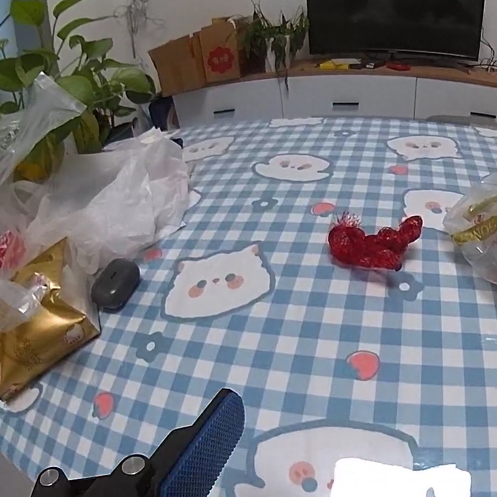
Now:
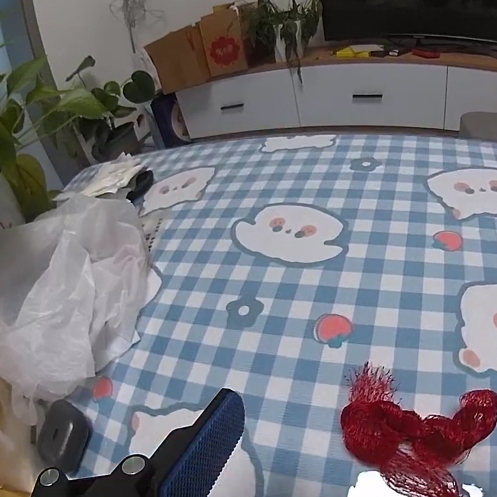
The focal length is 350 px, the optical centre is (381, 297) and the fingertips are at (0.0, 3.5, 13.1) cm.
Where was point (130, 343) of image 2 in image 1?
[178, 227]
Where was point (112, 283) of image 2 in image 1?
[167, 191]
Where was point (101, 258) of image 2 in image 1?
[156, 178]
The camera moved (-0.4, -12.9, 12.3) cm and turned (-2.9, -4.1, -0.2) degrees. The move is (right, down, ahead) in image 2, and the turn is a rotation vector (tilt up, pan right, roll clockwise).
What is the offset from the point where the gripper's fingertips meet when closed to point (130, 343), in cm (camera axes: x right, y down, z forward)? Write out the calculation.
Match in image 1: (178, 227)
Lens distortion: too large to triangulate
Depth by eye: about 21.7 cm
Right of the camera: about -19.4 cm
Down from the camera: about 3.6 cm
Offset = (right, down, depth) - fingertips = (-19.4, 3.6, 21.7) - (0.0, 3.5, 13.1) = (-19.4, 0.1, 8.6) cm
Between the fingers? no
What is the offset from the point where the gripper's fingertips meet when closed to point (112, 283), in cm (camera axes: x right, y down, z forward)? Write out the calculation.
Match in image 1: (167, 191)
Lens distortion: too large to triangulate
Depth by eye: about 22.0 cm
Right of the camera: about -21.7 cm
Down from the camera: about -1.1 cm
Offset = (right, down, depth) - fingertips = (-21.7, -1.1, 22.0) - (0.0, 3.5, 13.1) = (-21.7, -4.6, 8.9) cm
Between the fingers? no
